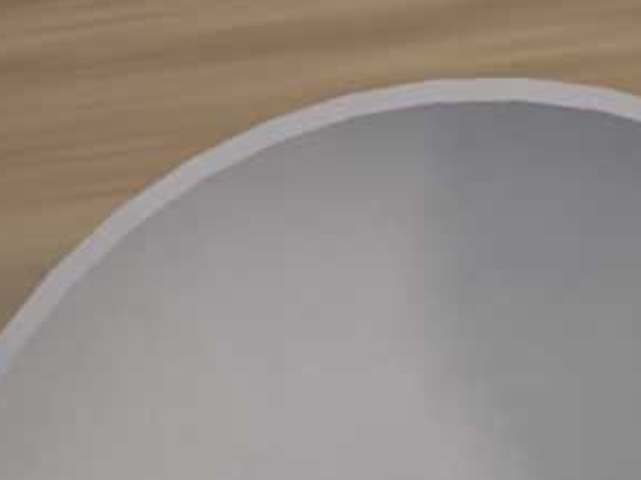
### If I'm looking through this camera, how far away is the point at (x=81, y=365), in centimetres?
11.5 centimetres

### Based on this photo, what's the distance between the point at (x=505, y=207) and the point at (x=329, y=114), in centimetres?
2.4 centimetres

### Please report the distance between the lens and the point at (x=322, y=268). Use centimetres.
12.5 centimetres

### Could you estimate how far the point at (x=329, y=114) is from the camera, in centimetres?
11.6 centimetres

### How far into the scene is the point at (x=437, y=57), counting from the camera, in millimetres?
152 millimetres

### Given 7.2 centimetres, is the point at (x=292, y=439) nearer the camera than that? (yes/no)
no

